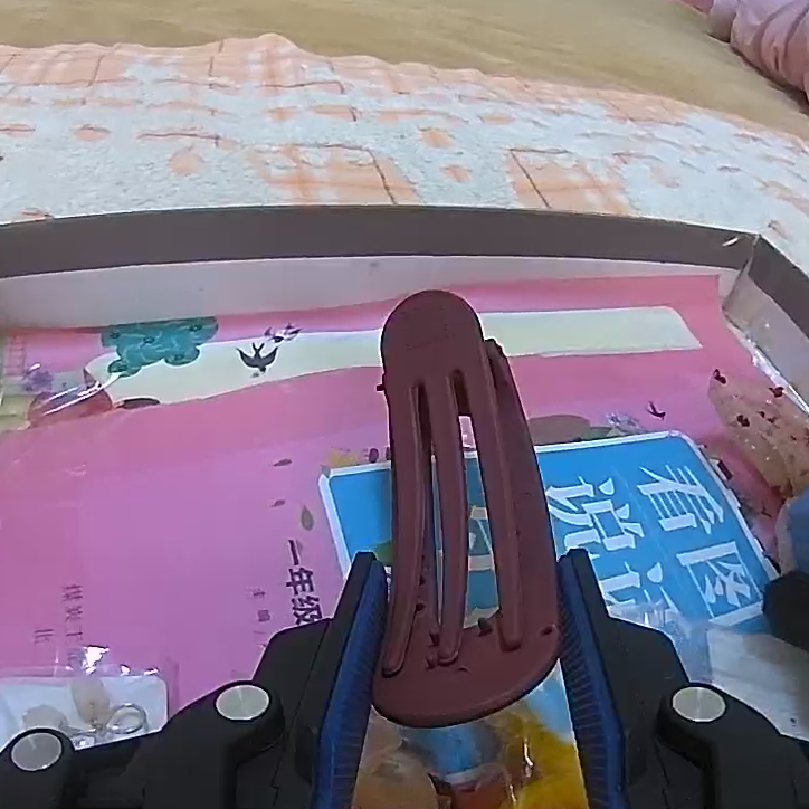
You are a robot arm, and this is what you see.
Prompt: How wide do my fingers need to spread to hold the maroon hair clip?
Response: Close to 29 mm.

Prompt: Estimate depth: the maroon hair clip.
Response: Around 107 mm.

